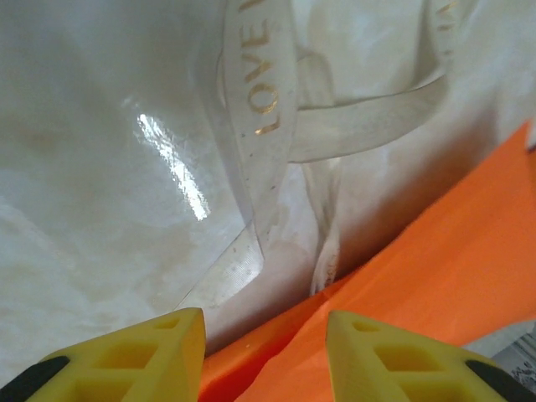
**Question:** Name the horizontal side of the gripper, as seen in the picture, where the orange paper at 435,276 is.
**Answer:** right

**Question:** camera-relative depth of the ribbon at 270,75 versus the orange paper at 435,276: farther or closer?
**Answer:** closer

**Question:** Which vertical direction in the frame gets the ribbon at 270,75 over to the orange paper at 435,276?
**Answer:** down

